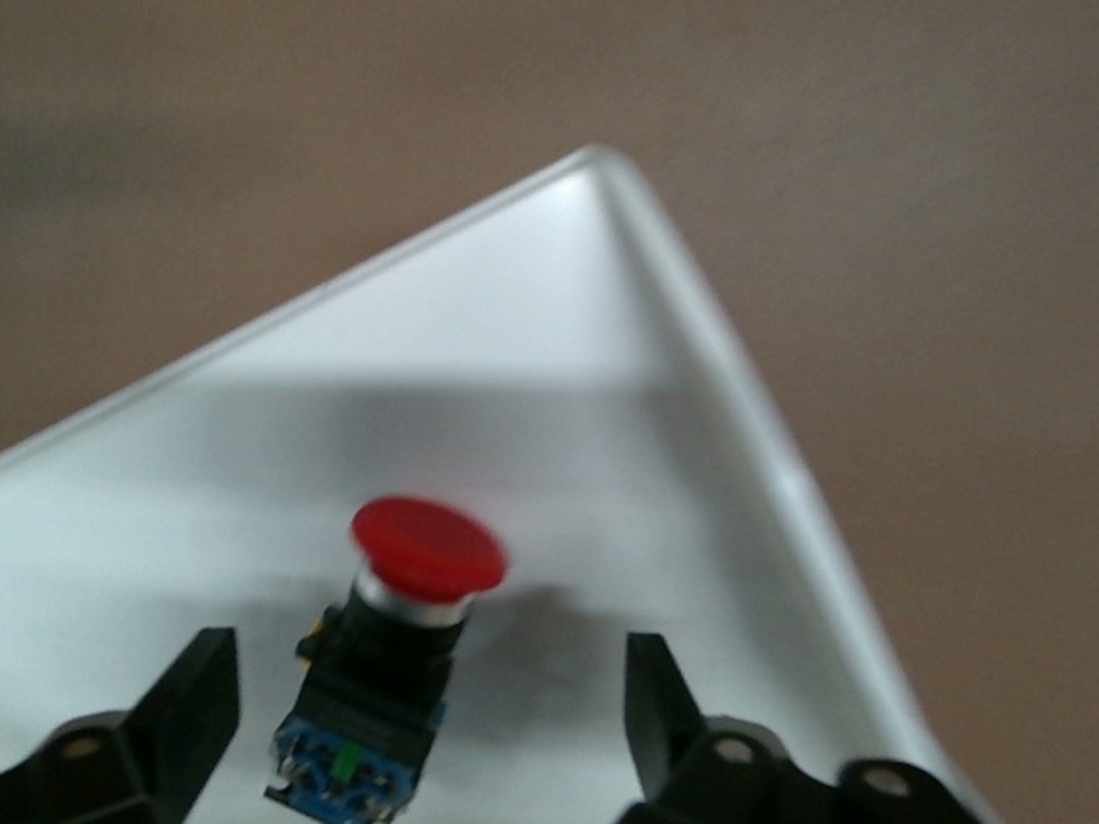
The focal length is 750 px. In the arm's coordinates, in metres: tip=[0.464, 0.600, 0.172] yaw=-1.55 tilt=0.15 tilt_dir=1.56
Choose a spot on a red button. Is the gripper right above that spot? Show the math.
Red button: pixel (437, 557)
Going straight down, the gripper lands at: (452, 629)
Offset right in the image: about -0.005 m
Offset up in the image: about 0.015 m
Image right, in the arm's axes = (cos(yaw), sin(yaw)) = (cos(-1.55), sin(-1.55)) = (0.021, -1.000)
Image up, in the arm's axes = (-sin(yaw), cos(yaw)) = (1.000, 0.021)
Move = offset right * image right + offset up * image up = -0.005 * (0.021, -1.000) + 0.015 * (1.000, 0.021) = (0.015, 0.005) m
New position = tip + move = (0.464, 0.600) + (0.015, 0.005) = (0.479, 0.605) m
Length of the move = sqrt(0.015^2 + 0.005^2) = 0.016 m
Lined up (within 0.02 m)? 0.016 < 0.02, so yes
